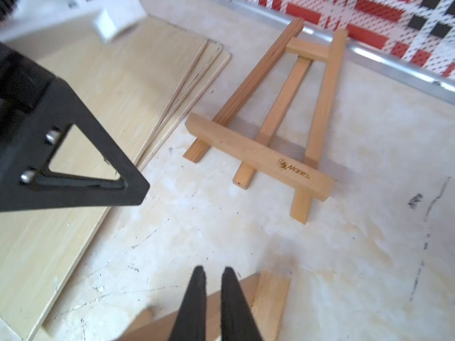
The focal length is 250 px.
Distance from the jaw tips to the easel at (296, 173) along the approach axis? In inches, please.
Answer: Around 6.8 in forward.
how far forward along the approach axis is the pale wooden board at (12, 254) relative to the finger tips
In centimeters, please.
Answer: 16.0 cm forward.
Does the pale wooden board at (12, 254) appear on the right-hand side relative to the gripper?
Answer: no
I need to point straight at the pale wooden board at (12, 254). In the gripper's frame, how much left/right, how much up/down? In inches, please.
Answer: Aligning the claw with the pale wooden board at (12, 254) in the end effector's frame takes 10.0 in left and 6.8 in down.
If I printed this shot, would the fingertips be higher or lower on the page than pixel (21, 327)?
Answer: In the shot, the fingertips appear higher than pixel (21, 327).
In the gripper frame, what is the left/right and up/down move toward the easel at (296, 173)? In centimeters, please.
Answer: The in-plane displacement from the gripper axis to the easel at (296, 173) amounts to 9.9 cm right and 6.4 cm down.
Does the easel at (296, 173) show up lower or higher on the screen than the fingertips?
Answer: The easel at (296, 173) is higher in the camera image.
